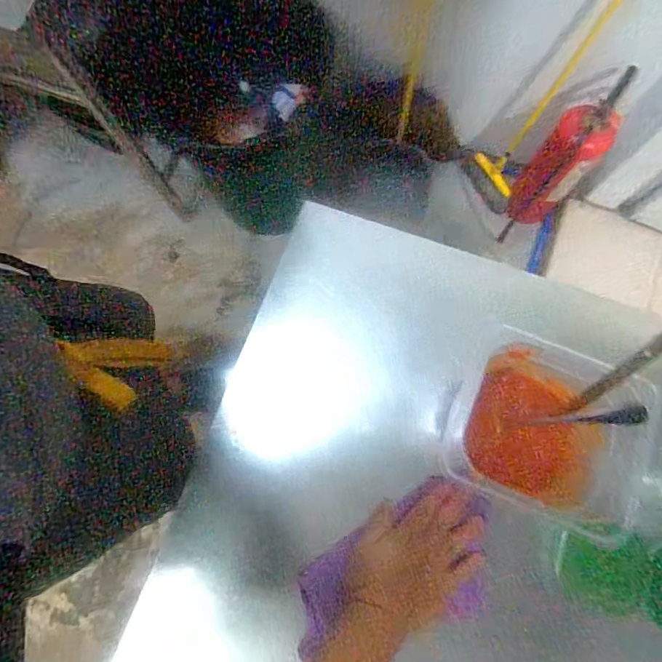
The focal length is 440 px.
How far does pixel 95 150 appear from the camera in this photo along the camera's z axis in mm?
1281

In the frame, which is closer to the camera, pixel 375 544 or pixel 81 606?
pixel 375 544

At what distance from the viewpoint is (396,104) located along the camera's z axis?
1215 millimetres

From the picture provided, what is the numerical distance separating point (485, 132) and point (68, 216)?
119.5 cm

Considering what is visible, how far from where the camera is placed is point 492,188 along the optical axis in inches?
49.23

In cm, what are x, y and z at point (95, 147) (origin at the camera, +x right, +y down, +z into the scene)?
(-67.7, -52.8, 127.7)

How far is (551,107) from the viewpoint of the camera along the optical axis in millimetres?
1046

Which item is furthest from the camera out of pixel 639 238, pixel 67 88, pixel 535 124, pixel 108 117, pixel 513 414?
pixel 639 238

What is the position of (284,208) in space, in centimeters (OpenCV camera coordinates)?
(-13.8, -35.9, 130.3)

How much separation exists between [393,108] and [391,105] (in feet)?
0.036

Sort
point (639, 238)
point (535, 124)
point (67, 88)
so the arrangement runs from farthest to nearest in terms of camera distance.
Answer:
point (639, 238)
point (535, 124)
point (67, 88)

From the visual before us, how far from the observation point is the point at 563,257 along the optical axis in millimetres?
1339

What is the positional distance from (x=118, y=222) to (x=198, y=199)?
241mm

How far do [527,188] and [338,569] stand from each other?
1.027m

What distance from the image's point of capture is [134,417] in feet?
1.639

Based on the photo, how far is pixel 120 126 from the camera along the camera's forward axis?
1.020m

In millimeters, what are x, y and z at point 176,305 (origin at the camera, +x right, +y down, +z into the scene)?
(-441, -72, 1266)

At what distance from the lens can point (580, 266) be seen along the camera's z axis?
52.37 inches

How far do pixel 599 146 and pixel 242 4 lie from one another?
32.67 inches

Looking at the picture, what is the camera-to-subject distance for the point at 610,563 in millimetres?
490

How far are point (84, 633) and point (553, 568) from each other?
1.125 m

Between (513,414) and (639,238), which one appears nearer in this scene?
(513,414)

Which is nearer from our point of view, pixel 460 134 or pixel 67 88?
pixel 67 88
